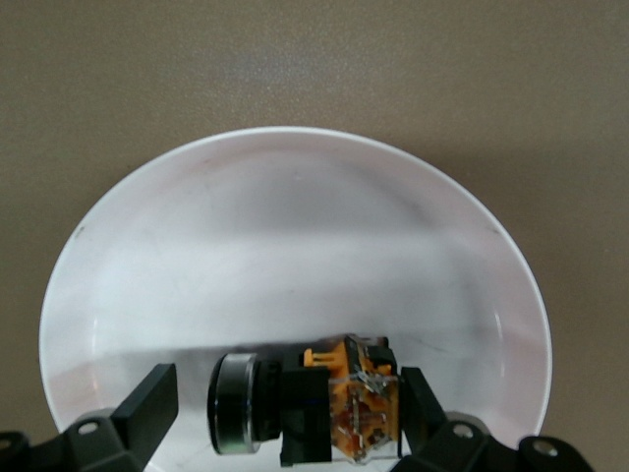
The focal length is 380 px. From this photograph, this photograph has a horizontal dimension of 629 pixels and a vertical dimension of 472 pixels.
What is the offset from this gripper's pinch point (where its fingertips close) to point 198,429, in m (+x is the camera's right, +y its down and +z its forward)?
(-0.041, 0.024, 0.001)

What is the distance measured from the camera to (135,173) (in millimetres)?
120

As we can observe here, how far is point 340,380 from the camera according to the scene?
0.129 metres

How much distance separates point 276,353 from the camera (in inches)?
6.11

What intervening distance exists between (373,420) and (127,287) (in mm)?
105

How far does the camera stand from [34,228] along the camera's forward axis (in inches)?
5.82

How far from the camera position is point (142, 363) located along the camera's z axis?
6.19 inches

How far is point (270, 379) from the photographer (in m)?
0.134

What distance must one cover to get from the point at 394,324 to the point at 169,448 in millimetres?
113

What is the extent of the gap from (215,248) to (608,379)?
0.547 ft

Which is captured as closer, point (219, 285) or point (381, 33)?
point (381, 33)

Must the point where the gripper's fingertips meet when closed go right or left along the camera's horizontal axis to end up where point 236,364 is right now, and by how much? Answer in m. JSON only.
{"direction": "left", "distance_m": 0.018}

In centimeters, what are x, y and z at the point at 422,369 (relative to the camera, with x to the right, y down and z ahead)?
(4.3, 5.3, 15.4)

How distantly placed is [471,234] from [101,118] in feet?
0.454

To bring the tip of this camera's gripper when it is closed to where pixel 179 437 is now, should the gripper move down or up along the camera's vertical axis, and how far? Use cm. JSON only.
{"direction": "down", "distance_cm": 2.8}

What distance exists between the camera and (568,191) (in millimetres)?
137

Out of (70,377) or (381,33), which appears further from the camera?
(70,377)

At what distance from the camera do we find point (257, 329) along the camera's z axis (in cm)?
15.3

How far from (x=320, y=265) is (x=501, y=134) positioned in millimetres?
80

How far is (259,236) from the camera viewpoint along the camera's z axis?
143mm

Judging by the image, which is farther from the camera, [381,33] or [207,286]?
[207,286]

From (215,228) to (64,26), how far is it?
0.281ft

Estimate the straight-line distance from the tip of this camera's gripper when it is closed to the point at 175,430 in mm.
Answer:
56

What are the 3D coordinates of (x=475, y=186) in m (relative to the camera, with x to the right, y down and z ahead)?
(0.058, -0.019, 0.138)

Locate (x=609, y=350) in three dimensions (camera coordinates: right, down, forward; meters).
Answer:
(0.117, 0.045, 0.151)
